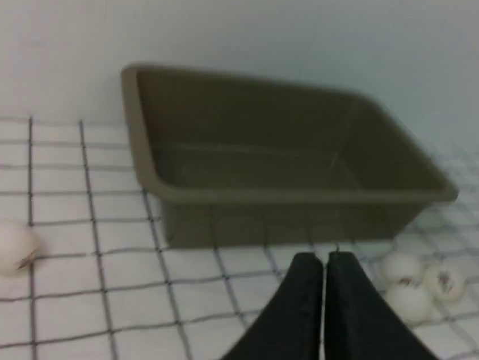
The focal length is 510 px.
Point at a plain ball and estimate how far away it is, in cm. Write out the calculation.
Pixel: (8, 245)
Endpoints: (8, 222), (8, 275)
Size in the image = 275 - 222 = 53 px
Real size ≈ 4.5 cm
Distance = focal length × real size / size in the image = 510 × 4.5 / 53 = 43.3 cm
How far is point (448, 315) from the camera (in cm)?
52.1
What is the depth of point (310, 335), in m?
0.08
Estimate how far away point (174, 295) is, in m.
0.46
